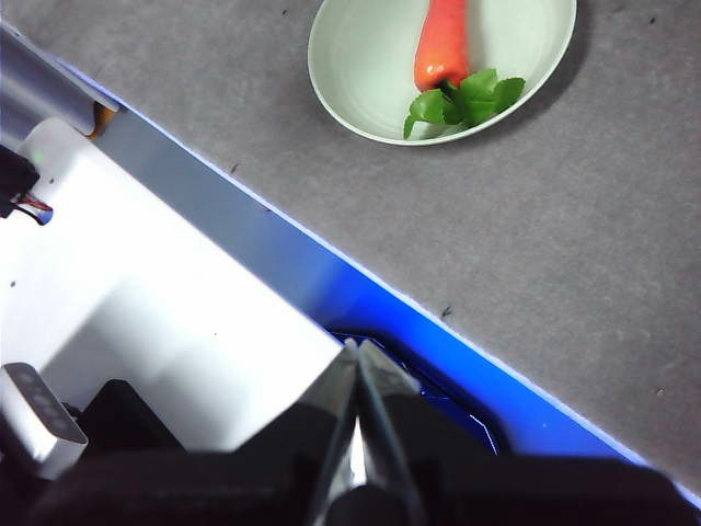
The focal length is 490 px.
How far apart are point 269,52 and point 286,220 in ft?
0.524

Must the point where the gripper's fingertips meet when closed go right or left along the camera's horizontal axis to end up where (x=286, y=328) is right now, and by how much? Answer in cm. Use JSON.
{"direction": "left", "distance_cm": 5.2}

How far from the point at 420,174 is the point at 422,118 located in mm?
48

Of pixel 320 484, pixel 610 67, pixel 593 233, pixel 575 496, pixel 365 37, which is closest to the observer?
pixel 575 496

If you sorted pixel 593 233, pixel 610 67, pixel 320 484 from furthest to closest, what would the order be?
pixel 610 67 → pixel 593 233 → pixel 320 484

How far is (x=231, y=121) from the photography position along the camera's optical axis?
0.427m

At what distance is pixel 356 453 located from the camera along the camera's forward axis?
0.687 ft

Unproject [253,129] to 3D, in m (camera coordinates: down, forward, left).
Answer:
(-0.111, 0.418, 0.089)

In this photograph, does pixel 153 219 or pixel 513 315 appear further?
pixel 153 219

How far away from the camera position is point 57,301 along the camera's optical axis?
0.427m

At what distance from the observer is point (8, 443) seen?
289mm

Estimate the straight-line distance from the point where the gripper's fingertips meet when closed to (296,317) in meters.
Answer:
0.227

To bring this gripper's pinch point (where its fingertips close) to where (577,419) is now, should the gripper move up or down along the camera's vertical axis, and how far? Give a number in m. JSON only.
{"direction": "down", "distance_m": 0.066}

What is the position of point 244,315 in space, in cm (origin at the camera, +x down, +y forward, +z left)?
(4.0, 36.8, 8.5)

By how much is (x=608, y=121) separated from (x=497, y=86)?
0.080 m

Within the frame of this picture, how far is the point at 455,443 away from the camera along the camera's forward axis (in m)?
0.083

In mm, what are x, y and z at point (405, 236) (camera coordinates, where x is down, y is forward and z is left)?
(-18, 349, -33)

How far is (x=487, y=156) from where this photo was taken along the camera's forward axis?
34.8 cm

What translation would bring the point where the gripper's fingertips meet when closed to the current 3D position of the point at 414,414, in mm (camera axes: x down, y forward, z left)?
(3, -41, -11)

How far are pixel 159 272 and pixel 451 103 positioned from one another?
0.262 metres

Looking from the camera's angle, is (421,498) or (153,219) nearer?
(421,498)

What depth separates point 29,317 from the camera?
1.419 ft

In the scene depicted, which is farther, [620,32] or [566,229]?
[620,32]

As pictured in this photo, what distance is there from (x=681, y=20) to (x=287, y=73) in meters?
0.294

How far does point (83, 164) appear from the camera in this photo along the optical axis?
0.465 meters

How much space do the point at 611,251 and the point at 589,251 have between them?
0.040ft

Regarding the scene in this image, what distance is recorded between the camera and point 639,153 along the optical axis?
0.316 m
